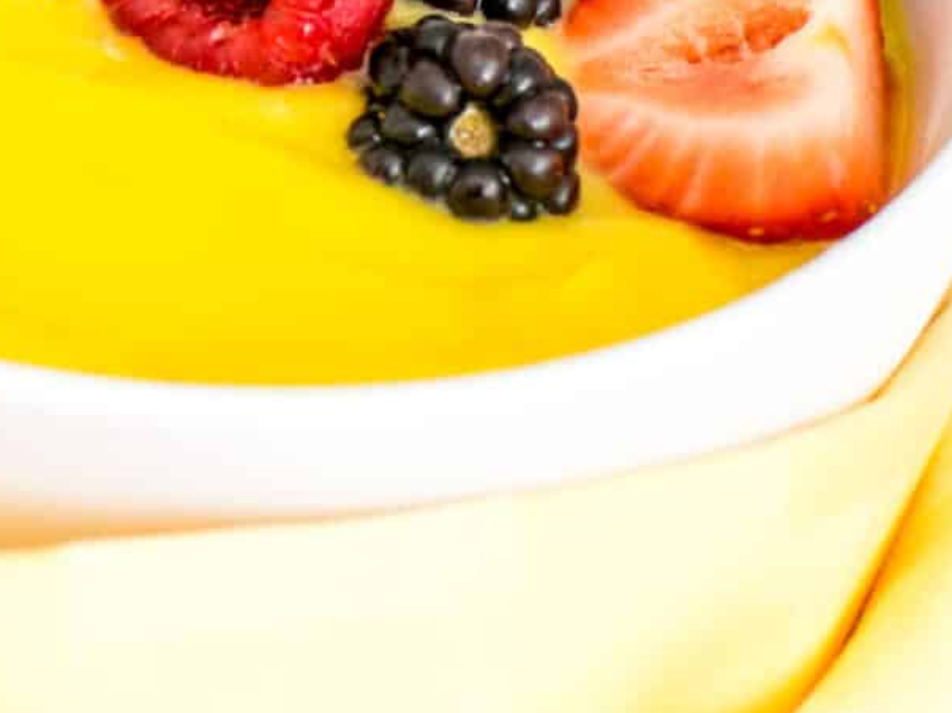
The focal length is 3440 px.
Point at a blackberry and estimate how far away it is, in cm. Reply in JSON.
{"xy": [469, 122], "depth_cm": 25.9}
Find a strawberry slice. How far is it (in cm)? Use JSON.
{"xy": [742, 65], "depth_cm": 27.0}
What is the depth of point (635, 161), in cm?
26.7
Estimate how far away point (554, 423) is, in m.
0.225
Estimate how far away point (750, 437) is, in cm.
23.7
